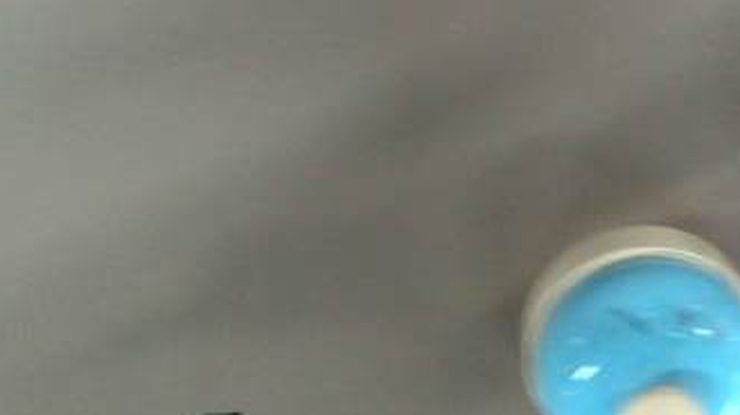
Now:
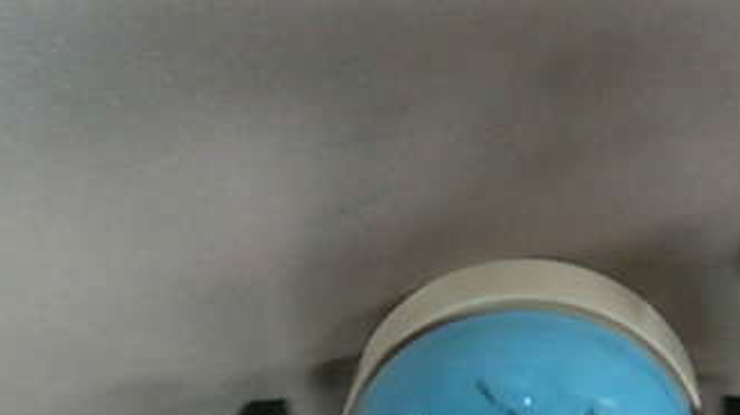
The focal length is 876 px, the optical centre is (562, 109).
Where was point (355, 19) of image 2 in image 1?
[495, 93]
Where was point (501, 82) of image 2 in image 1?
[593, 119]
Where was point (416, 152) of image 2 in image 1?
[542, 171]
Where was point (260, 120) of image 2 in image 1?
[441, 164]
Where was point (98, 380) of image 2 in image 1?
[349, 346]
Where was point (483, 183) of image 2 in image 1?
[588, 185]
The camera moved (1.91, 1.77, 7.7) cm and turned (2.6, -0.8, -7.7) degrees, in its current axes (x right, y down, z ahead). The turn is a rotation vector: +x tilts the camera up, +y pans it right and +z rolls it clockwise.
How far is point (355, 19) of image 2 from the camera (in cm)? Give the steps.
In image 1: (495, 93)
Lens distortion: small
Without the rotation = (495, 93) rotated by (-2.6, 0.8, 7.7) degrees = (507, 125)
Shift in x = 507 - 355 = 152 px
Pixels from centre = 507 - 562 = -55 px
Depth = (focal length * move right - pixels from centre * move ahead) / shift = (876 * 1.91 - (-55) * 7.7) / 152 = (1673.16 - (-423.5)) / 152 = 2096.66 / 152 = 13.8 cm
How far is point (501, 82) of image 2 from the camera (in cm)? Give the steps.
In image 1: (593, 119)
Lens distortion: small
Without the rotation = (593, 119) rotated by (-2.6, 0.8, 7.7) degrees = (601, 164)
Shift in x = 601 - 501 = 100 px
Pixels from centre = 601 - 562 = 39 px
Depth = (focal length * move right - pixels from centre * move ahead) / shift = (876 * 1.91 - 39 * 7.7) / 100 = (1673.16 - 300.3) / 100 = 1372.86 / 100 = 13.7 cm
